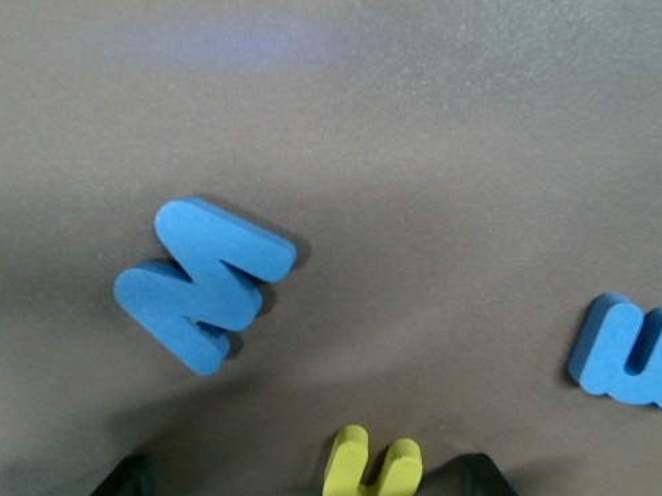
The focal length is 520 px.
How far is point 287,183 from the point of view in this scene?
123 mm

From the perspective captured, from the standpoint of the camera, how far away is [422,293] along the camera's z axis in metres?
0.127

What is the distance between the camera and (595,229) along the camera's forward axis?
12.2 cm

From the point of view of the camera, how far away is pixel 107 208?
0.126m

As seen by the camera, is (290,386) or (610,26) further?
(290,386)

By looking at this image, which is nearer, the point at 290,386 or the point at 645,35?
the point at 645,35

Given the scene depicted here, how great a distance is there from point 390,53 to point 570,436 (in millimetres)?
107

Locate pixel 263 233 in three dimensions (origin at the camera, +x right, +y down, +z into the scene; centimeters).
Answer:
(-1.5, -0.3, 12.1)

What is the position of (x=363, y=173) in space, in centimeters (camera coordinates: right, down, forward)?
(0.8, -1.7, 12.1)

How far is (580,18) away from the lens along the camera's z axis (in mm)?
112

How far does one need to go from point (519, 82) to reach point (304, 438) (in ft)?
0.336

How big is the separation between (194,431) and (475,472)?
75 millimetres

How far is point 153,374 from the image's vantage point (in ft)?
0.442

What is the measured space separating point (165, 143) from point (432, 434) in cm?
9.9

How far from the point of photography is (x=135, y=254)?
0.128 m

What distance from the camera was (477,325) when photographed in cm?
12.8

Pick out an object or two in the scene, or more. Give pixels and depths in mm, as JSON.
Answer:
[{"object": "blue letter", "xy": [201, 282], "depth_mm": 121}]
